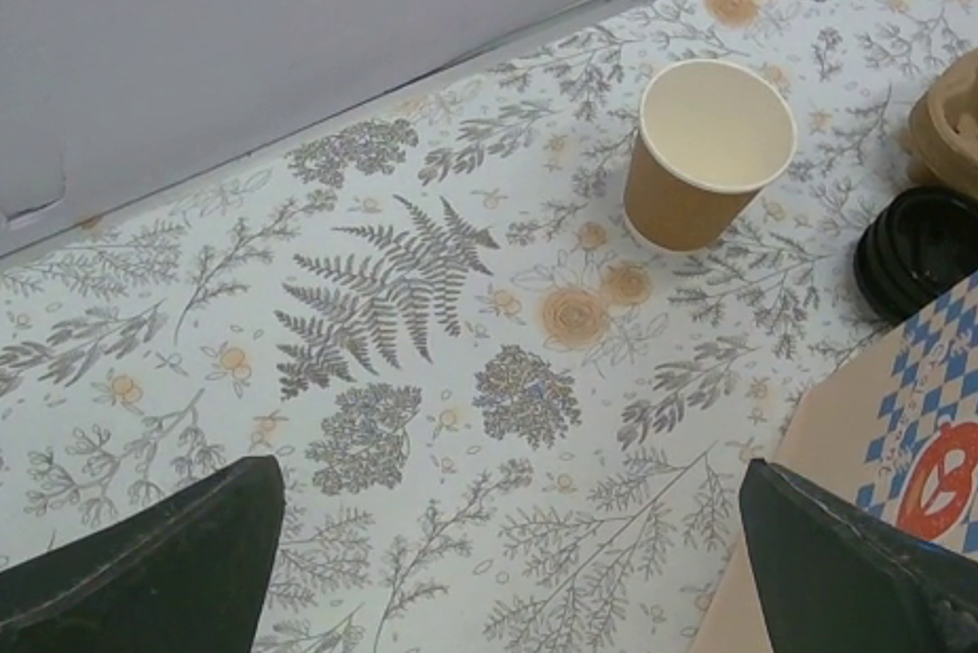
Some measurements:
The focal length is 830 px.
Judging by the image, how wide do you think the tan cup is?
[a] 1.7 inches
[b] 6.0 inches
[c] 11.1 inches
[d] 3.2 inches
[d] 3.2 inches
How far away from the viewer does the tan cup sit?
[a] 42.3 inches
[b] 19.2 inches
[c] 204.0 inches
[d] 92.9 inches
[b] 19.2 inches
